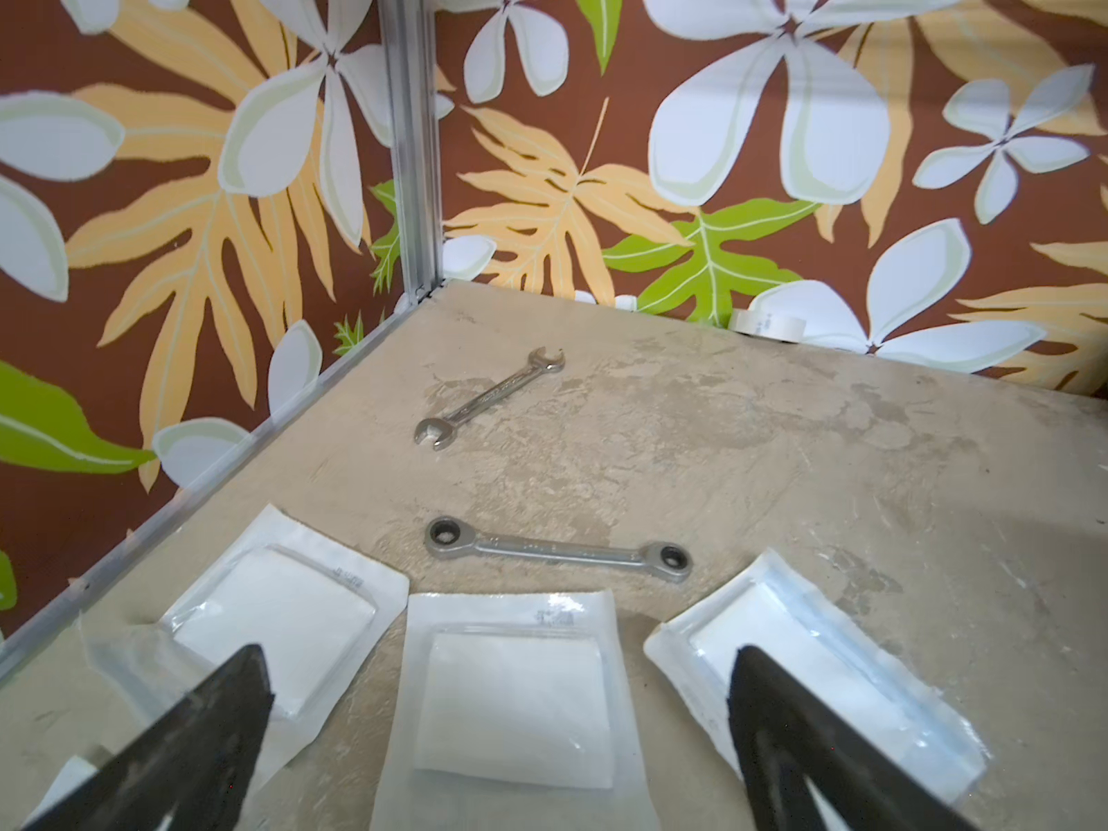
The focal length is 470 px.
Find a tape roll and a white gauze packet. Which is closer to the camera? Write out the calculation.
Tape roll: at (759, 324), depth ≈ 42.2 cm
White gauze packet: at (514, 748), depth ≈ 17.6 cm
Depths: 17.6 < 42.2
Closer: white gauze packet
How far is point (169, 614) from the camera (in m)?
0.215
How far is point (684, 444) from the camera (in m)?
0.319
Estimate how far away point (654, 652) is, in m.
0.185
